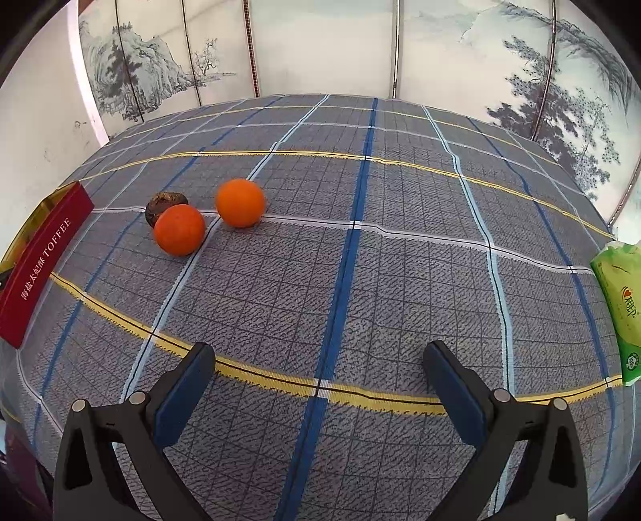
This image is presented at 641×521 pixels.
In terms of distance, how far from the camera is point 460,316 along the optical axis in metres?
0.12

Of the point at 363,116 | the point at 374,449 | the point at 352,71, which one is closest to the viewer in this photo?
the point at 374,449

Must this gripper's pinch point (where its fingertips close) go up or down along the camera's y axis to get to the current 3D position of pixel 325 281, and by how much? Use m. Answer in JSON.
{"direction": "up", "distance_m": 0.032}

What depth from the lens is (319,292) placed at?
0.442 feet

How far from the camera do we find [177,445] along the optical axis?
8.3 cm

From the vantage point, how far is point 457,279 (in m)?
0.14

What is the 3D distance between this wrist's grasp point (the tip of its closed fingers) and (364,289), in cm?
3.6

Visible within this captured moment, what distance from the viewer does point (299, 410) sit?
9.7 centimetres

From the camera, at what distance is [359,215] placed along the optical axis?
0.17m

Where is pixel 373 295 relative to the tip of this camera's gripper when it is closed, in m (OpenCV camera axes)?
(0.028, -0.024, 0.002)

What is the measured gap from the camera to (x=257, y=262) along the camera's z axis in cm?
14.9

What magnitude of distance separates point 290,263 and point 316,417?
8.8 centimetres

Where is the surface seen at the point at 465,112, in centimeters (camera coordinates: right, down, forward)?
(45.9, -50.3, 55.1)

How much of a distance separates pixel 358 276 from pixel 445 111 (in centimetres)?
49.6

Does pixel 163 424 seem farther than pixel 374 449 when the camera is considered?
No

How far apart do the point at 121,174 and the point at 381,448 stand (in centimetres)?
46.3

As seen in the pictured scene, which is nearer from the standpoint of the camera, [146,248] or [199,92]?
[146,248]

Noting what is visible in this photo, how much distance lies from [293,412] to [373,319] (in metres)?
0.06

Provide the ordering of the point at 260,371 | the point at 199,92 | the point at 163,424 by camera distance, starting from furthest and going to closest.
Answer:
1. the point at 199,92
2. the point at 260,371
3. the point at 163,424

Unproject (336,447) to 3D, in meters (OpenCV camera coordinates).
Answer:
(0.007, 0.074, 0.086)

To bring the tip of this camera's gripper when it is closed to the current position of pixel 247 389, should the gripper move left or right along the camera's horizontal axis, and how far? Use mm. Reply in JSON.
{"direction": "left", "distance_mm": 35}

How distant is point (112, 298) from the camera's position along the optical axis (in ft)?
0.45

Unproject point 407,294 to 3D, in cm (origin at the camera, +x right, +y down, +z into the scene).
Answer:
(4.9, 1.2, 13.1)

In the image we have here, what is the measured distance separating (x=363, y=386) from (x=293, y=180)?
174 mm

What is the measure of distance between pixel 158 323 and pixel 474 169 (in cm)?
33.0

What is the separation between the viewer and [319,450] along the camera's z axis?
3.36 inches

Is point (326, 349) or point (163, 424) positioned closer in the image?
point (163, 424)
